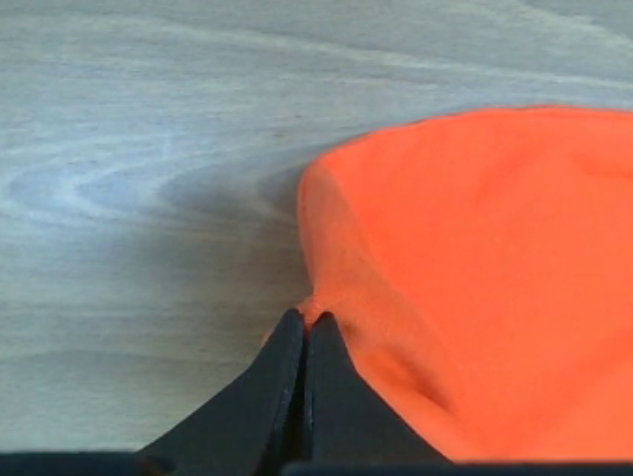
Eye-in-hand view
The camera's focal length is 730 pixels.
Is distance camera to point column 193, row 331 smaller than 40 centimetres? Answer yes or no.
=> yes
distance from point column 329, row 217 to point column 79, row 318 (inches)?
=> 3.7 inches
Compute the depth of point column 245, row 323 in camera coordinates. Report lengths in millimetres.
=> 267 millimetres
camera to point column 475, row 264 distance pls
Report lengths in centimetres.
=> 28.0 centimetres
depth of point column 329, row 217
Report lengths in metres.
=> 0.261 metres
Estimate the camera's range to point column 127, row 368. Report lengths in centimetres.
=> 26.1 centimetres
